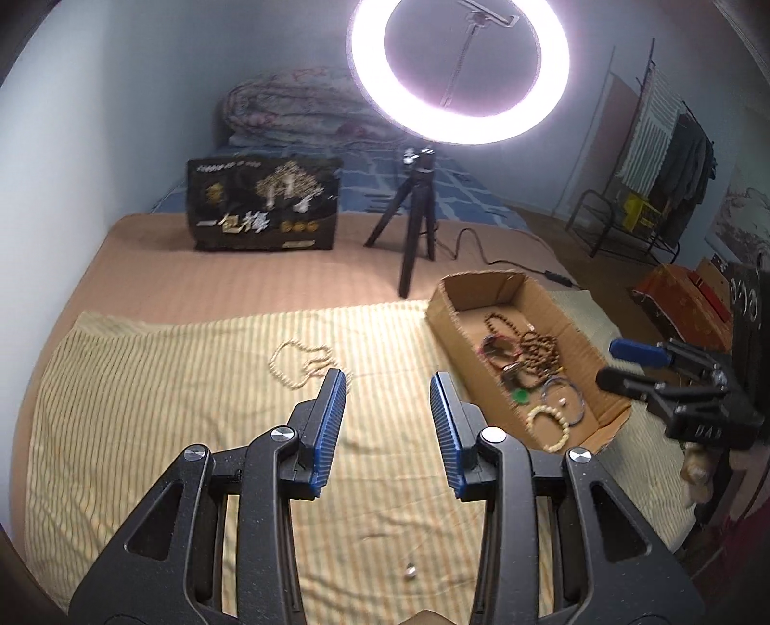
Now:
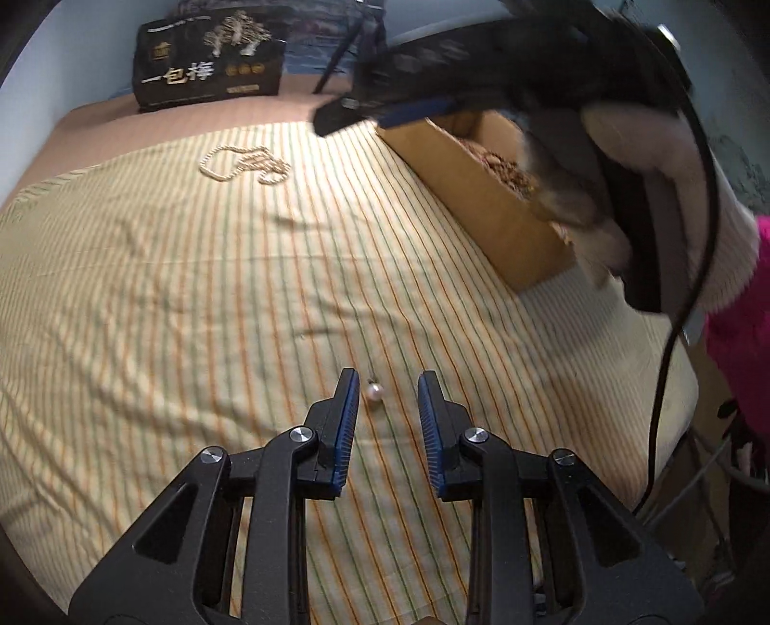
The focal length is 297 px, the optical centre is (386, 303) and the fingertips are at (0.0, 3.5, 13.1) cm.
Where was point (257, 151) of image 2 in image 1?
[320, 351]
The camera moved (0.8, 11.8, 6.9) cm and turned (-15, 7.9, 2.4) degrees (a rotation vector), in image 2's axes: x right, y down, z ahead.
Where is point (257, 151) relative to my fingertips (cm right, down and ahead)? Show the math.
Same point in image 1: (320, 351)
Lens distortion: too large to triangulate
Depth ≈ 23.6 cm
Right of the camera ≈ -12.3 cm
Down from the camera ≈ -14.5 cm
Offset = (right, down, depth) - fingertips = (-12.3, -14.5, 23.6) - (0.0, 3.5, 13.1) = (-12.3, -18.0, 10.5) cm
Between the fingers? no
